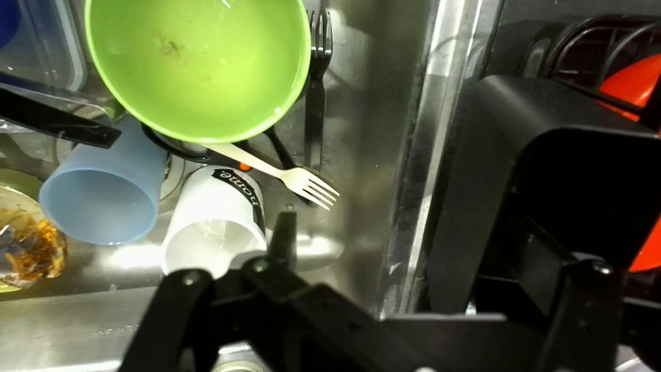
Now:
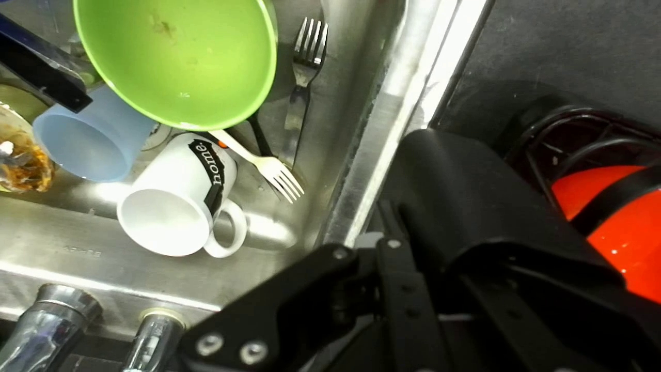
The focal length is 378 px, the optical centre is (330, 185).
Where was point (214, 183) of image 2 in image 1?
[253, 204]
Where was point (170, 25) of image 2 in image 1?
[177, 44]
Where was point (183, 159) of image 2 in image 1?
[215, 186]
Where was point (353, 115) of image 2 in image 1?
[400, 72]
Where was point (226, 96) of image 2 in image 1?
[254, 100]
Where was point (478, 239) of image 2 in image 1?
on the gripper
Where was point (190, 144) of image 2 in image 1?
[213, 175]
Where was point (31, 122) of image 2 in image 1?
[35, 193]
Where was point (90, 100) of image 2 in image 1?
[118, 132]
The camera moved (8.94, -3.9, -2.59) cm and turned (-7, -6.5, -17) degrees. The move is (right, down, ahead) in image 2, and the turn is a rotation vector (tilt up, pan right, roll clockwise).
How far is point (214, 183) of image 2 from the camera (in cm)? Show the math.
Match in image 1: (253, 204)
Lens distortion: small
With the camera's turn undone = (253, 204) rotated by (7, 6.5, 17) degrees = (301, 142)
Shift in x = 301 - 214 = 87 px
Pixels from centre = 301 - 330 = -29 px
Depth = (focal length × move right - pixels from centre × move ahead) / shift = (378 × 8.94 - (-29) × (-2.59)) / 87 = (3379.32 - 75.11) / 87 = 3304.21 / 87 = 38.0 cm
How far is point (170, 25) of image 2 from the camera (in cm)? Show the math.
Match in image 1: (177, 44)
Lens distortion: small
With the camera's turn undone = (177, 44) rotated by (7, 6.5, 17) degrees = (272, -39)
Shift in x = 272 - 170 = 102 px
Pixels from centre = 272 - 330 = -58 px
Depth = (focal length × move right - pixels from centre × move ahead) / shift = (378 × 8.94 - (-58) × (-2.59)) / 102 = (3379.32 - 150.22) / 102 = 3229.1 / 102 = 31.7 cm
